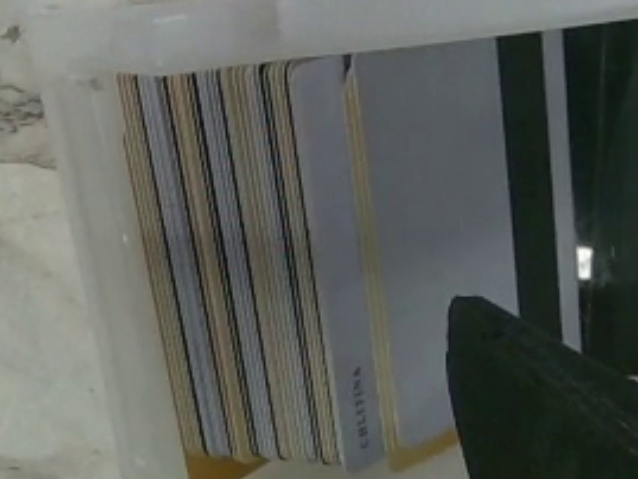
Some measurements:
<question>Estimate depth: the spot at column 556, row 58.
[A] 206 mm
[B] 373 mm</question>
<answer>[A]</answer>
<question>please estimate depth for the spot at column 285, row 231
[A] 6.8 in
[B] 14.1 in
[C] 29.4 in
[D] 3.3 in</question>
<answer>[A]</answer>
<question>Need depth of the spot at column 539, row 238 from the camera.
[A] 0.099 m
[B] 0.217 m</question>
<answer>[B]</answer>
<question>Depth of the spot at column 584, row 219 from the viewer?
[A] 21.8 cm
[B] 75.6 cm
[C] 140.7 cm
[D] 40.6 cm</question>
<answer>[A]</answer>
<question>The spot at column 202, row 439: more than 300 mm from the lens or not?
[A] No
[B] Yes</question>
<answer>[A]</answer>
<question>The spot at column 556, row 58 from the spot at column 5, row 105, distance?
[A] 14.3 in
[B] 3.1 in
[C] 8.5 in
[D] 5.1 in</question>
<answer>[D]</answer>
